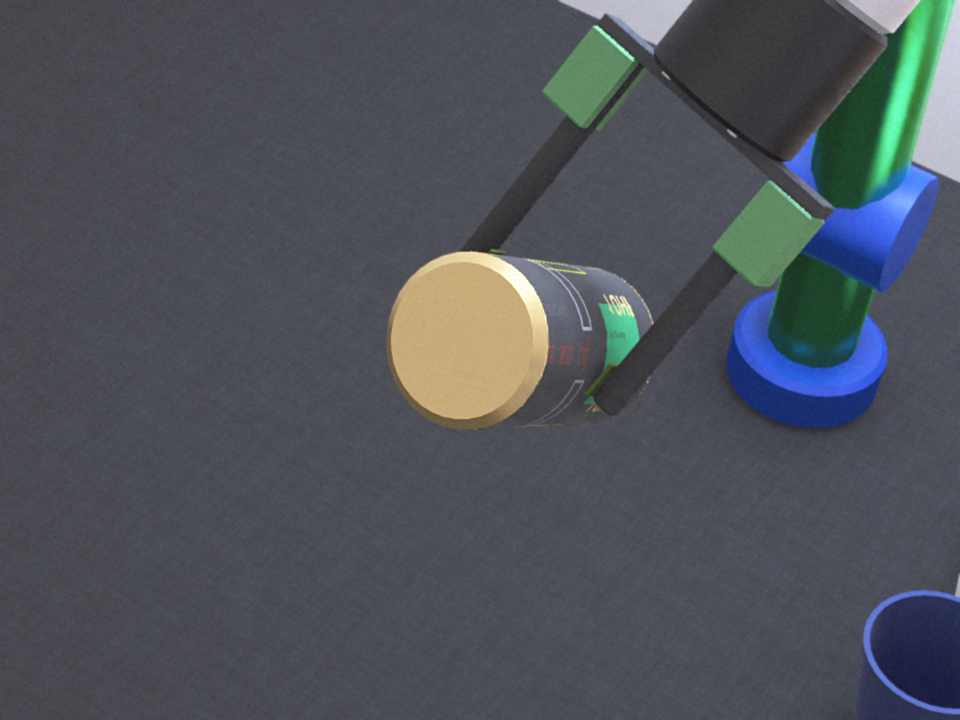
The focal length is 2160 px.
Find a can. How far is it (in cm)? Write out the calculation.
Pixel: (510, 340)
Edges: (506, 427), (528, 259)
Apparent span = sqrt((528 - 506)^2 + (427 - 259)^2) = 169 px
Real span: about 6.5 cm
Depth = focal length * real span / apparent span = 2160 * 6.5 / 169 = 83.1 cm
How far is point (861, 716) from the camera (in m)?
1.098
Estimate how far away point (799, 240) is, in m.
0.803
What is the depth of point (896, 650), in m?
1.119
